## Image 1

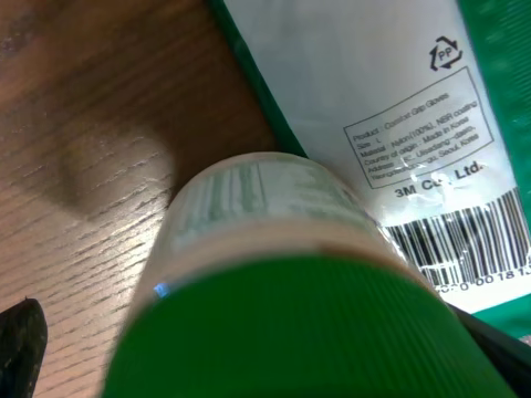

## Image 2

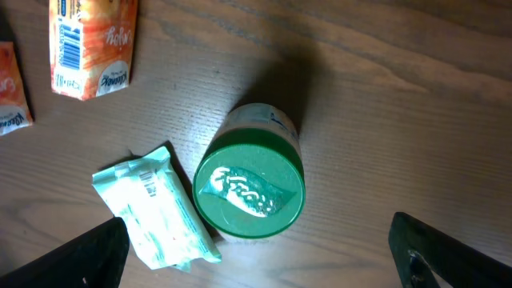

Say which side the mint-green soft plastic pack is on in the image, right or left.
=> Left.
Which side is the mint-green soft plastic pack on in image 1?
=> Right.
